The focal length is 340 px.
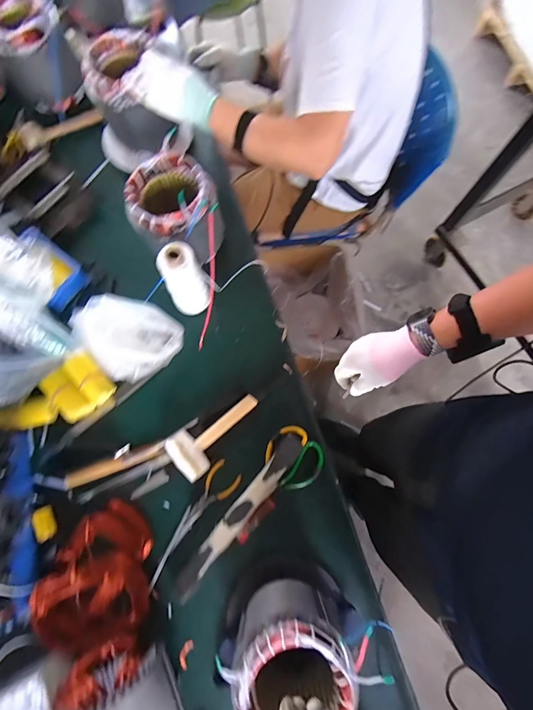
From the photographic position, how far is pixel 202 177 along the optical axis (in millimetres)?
575

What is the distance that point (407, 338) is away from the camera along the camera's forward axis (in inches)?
17.93

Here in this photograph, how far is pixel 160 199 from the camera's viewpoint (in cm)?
63.8

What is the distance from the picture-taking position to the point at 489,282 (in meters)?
1.72

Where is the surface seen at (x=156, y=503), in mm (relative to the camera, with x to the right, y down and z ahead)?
(-202, 274, 623)

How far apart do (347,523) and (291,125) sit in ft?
2.37

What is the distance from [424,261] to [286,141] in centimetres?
119.9

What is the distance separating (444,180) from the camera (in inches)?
66.46

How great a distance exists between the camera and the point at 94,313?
0.61 meters

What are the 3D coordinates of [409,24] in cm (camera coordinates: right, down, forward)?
(28.1, -64.9, 66.3)

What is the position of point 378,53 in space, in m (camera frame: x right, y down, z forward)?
(0.217, -0.583, 0.652)

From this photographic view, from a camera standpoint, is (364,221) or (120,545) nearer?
(120,545)

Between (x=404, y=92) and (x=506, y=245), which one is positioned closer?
(x=404, y=92)

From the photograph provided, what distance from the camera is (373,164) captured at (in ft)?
2.80

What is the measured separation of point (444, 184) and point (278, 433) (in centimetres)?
170.8

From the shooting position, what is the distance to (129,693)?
17.39 inches

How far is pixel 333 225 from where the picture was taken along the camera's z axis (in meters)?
1.06

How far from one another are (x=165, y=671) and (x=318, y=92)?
945mm

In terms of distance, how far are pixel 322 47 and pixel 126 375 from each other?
0.65 metres

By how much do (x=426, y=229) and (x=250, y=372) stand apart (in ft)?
5.33

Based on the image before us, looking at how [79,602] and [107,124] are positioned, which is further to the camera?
[107,124]

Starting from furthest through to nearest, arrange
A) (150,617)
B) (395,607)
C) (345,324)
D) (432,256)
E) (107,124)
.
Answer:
(432,256)
(395,607)
(345,324)
(107,124)
(150,617)

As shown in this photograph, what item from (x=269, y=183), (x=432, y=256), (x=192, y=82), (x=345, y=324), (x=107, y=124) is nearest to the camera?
(x=192, y=82)
